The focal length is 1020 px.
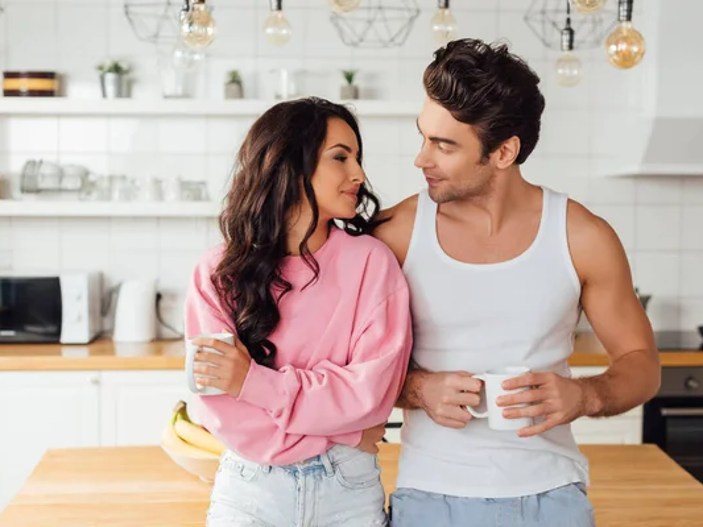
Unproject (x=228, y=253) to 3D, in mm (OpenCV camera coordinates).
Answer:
(-213, -17, 1776)

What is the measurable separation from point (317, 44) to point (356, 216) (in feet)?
7.94

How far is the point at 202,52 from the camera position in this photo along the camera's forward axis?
4022 millimetres

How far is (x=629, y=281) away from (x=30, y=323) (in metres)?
2.68

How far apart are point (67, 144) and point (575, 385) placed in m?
2.99

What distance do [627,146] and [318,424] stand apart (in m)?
2.82

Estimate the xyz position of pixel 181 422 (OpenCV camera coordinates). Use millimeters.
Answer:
(-358, 335, 2150)

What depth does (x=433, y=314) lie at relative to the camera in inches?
71.9

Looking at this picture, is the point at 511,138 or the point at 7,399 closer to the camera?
the point at 511,138

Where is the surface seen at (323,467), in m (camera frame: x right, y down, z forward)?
(-0.05, 0.34, 1.70)

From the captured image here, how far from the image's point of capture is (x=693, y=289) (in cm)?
433

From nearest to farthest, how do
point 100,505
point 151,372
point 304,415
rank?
1. point 304,415
2. point 100,505
3. point 151,372

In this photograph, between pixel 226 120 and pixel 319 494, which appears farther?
pixel 226 120

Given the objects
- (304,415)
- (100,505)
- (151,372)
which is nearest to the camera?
(304,415)

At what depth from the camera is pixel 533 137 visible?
189cm

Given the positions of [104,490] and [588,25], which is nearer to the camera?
[104,490]

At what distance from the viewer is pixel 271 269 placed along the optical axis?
1.74 metres

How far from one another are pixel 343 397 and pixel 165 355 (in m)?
2.08

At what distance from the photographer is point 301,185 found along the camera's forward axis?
1.77 metres

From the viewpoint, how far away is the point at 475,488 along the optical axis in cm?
175

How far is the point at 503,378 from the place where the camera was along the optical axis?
156cm

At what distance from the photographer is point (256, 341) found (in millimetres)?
1721

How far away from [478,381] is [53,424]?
2447mm
